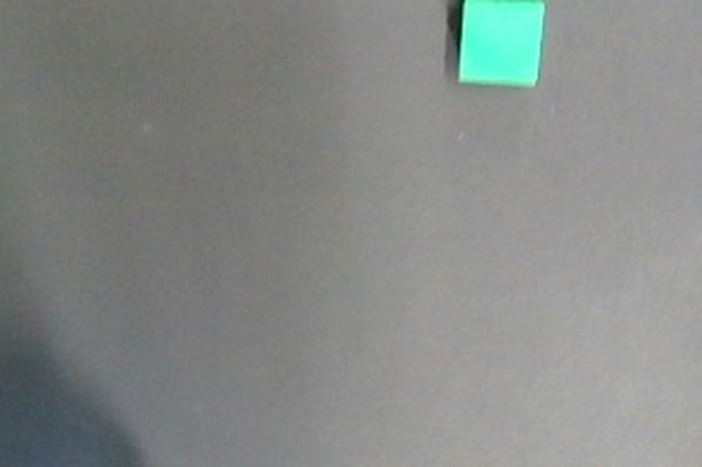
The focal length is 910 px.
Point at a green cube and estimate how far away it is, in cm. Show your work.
Pixel: (498, 17)
Endpoints: (460, 33), (542, 38)
Apparent size = √((542 - 460)² + (38 - 33)²) = 82 px
True size ≈ 3.7 cm
Depth = focal length · true size / apparent size = 910 · 3.7 / 82 = 41.1 cm
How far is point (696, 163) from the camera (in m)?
0.46
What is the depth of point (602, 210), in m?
0.47
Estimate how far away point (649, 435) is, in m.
0.53
